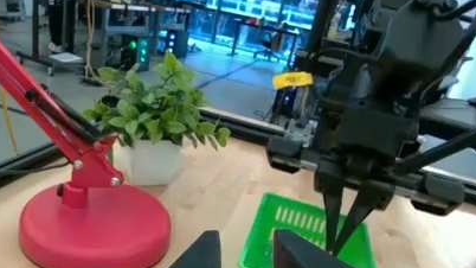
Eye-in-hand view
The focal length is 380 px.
If you stood behind the camera looking the way it points, which hand would be on the side of the green plant at (154, 115): right or left? -> left
If someone wants the gripper to back off from the green plant at (154, 115), which way, left or right, should they move it in the camera's view? -> right
